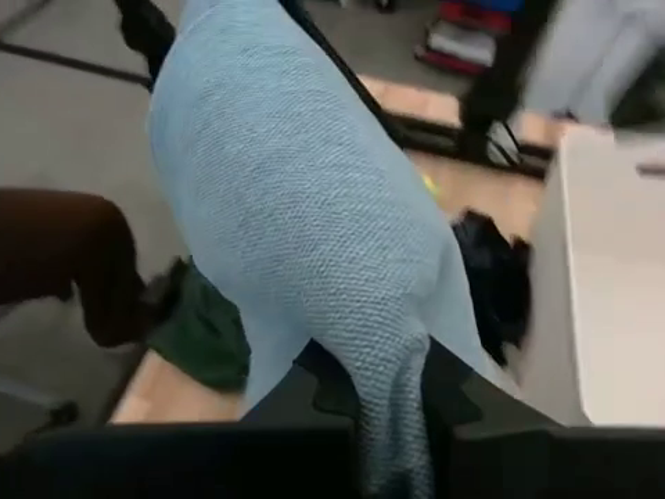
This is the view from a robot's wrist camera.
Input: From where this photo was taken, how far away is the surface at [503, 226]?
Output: 72.7 cm
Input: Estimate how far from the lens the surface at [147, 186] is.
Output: 171.6 cm
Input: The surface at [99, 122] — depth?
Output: 191.2 cm
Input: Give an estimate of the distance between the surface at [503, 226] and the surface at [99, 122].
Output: 182.4 cm
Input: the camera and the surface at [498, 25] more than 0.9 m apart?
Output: Yes
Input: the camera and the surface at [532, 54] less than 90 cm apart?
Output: Yes
